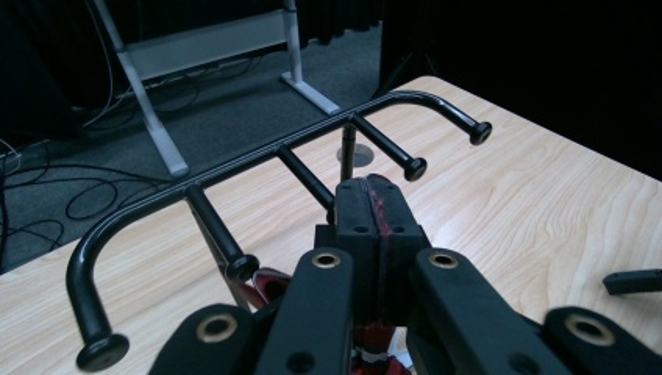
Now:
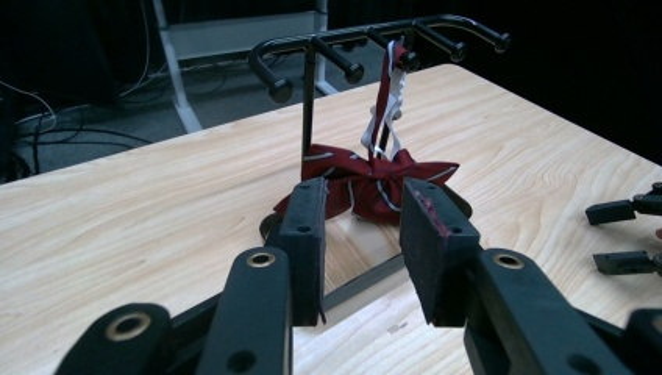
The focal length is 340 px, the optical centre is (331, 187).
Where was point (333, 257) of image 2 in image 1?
out of view
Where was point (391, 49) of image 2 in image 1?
moved
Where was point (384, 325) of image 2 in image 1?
out of view
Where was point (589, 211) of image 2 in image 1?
[608, 282]
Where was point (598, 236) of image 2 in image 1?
[622, 311]
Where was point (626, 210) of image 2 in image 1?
[654, 282]
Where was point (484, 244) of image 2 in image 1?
hidden
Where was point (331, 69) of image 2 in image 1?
[309, 67]
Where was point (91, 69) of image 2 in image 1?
[47, 104]
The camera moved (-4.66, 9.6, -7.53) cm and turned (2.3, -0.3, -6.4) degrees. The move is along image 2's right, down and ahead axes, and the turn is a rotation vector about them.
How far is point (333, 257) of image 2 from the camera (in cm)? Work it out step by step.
Same point in image 1: out of view, so can't triangulate
Estimated depth ≈ 31.3 cm
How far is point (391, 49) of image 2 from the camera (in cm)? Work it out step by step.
Same point in image 1: it moved, so can't triangulate
Estimated depth ≈ 22.0 cm
